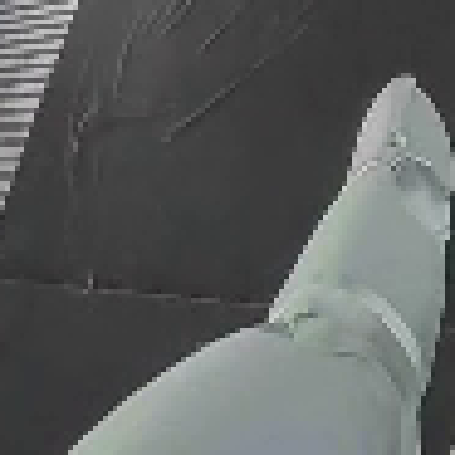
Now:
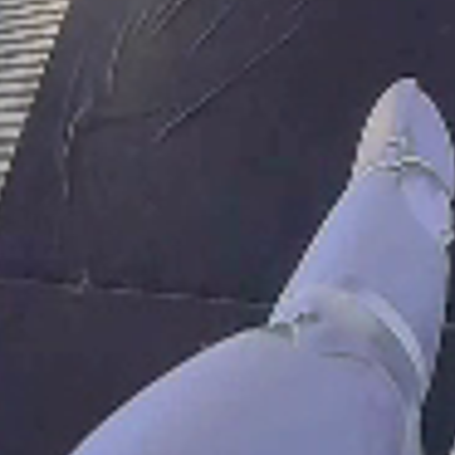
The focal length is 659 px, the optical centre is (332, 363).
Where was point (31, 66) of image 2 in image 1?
[39, 67]
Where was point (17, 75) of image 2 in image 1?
[24, 77]
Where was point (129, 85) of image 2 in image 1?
[137, 87]
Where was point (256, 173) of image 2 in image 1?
[264, 176]
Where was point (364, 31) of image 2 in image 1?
[370, 34]
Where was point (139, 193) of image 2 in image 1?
[147, 194]
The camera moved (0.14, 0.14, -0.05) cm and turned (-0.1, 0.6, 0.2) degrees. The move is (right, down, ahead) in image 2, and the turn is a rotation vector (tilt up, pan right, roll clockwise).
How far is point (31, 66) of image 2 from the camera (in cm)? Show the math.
Match in image 1: (39, 67)
Lens distortion: too large to triangulate
Depth by eye ≈ 138.3 cm
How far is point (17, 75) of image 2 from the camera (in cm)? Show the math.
Match in image 1: (24, 77)
Lens distortion: too large to triangulate
Depth by eye ≈ 139.6 cm
